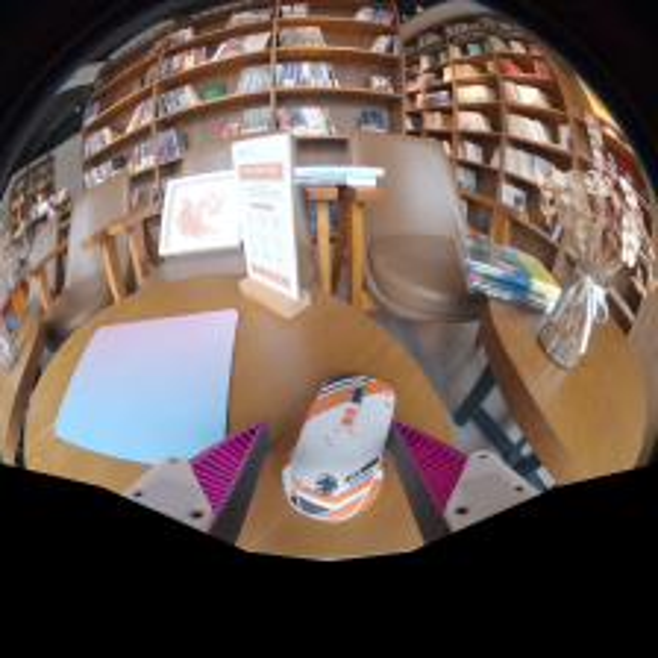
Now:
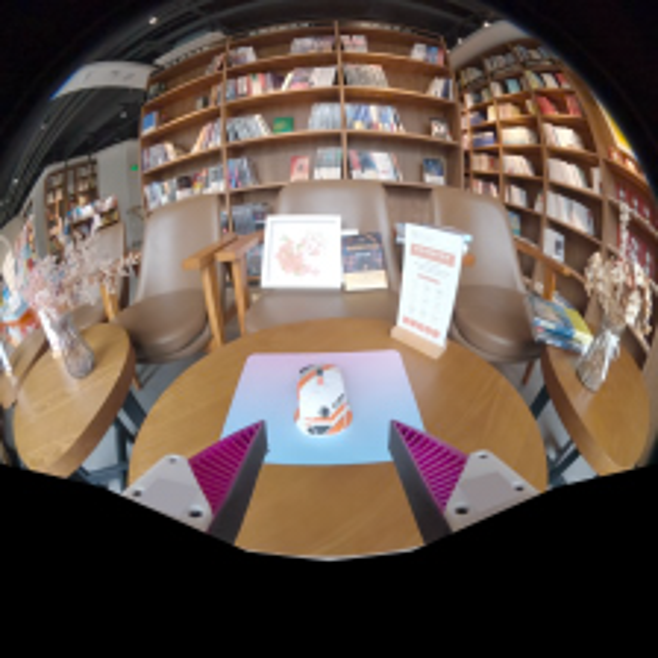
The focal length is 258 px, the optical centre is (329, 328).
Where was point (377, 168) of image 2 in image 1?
[307, 124]
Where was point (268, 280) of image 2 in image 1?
[167, 247]
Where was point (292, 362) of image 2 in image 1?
[128, 333]
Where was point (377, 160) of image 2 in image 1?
[308, 115]
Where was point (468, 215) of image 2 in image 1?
[398, 158]
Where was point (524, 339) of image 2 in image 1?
[460, 291]
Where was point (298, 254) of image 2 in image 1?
[197, 215]
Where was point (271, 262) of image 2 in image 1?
[171, 228]
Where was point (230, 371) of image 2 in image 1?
[81, 349]
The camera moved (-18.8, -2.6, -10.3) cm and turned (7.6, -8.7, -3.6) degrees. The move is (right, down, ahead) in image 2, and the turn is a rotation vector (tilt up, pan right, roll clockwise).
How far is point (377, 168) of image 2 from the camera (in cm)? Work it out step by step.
Match in image 1: (307, 124)
Lens distortion: too large to triangulate
Depth by eye ≈ 151.6 cm
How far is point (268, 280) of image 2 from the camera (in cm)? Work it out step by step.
Match in image 1: (167, 247)
Lens distortion: too large to triangulate
Depth by eye ≈ 91.0 cm
